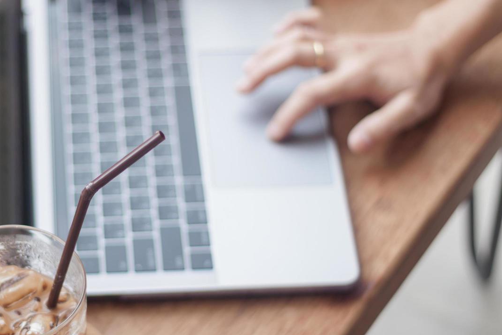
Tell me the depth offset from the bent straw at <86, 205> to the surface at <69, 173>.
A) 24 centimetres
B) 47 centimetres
A) 24 centimetres
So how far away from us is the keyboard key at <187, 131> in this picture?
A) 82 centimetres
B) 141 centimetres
A) 82 centimetres
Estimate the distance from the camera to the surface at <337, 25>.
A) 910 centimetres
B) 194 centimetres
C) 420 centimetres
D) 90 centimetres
D) 90 centimetres
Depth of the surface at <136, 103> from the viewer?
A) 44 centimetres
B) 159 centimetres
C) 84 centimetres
C) 84 centimetres
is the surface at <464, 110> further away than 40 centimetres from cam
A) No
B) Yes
B) Yes
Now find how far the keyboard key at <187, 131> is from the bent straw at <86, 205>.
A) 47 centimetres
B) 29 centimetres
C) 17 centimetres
B) 29 centimetres
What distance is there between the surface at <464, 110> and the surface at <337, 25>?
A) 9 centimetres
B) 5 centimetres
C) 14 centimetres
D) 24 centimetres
C) 14 centimetres
